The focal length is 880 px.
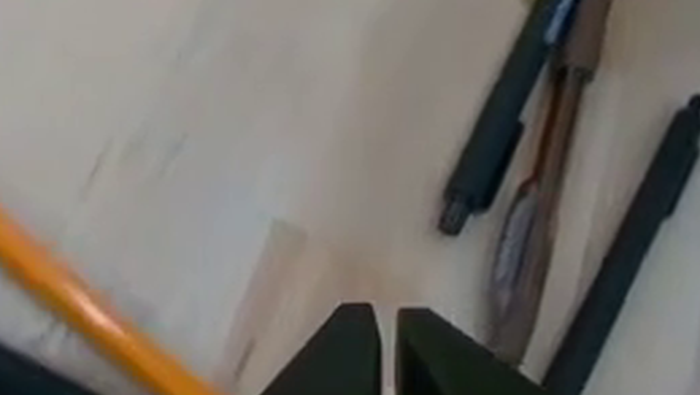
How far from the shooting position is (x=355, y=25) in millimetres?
223

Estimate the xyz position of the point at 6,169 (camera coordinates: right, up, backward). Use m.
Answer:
(-0.070, 0.006, -0.174)

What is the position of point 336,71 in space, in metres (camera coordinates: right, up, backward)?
(-0.004, 0.031, -0.217)

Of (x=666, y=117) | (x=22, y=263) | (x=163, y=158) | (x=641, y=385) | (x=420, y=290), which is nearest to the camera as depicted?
(x=22, y=263)

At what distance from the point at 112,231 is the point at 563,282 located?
12.2 cm

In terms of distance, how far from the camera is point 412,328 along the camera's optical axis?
99mm

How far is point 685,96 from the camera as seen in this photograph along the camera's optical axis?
27.9 centimetres

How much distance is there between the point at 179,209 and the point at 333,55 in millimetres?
57

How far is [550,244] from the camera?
9.35 inches

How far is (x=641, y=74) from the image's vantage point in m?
0.271

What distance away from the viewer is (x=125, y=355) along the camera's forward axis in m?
0.173

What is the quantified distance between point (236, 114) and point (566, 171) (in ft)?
0.320

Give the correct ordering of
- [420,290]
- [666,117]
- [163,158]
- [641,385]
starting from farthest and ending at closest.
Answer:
[666,117]
[641,385]
[420,290]
[163,158]

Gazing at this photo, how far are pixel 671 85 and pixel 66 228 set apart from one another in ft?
0.629

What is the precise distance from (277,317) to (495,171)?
0.072 m

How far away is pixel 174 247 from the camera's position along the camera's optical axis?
187mm

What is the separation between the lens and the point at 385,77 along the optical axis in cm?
22.4

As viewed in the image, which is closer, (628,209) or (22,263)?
(22,263)

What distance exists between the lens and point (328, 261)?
0.205 metres

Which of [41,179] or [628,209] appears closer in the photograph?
[41,179]

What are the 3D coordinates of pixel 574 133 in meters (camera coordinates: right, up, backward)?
(0.063, 0.018, -0.249)

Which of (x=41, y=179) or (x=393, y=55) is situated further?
(x=393, y=55)

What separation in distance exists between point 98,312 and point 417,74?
104mm
